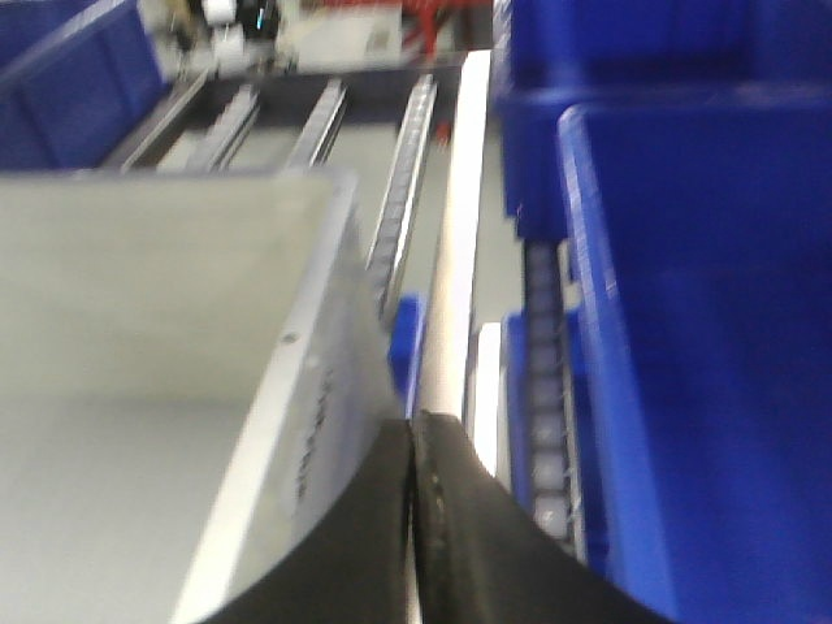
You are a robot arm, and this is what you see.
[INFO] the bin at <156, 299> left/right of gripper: left
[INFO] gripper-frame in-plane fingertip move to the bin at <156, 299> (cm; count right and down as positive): [-18, 10]
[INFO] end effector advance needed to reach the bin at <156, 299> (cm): 32
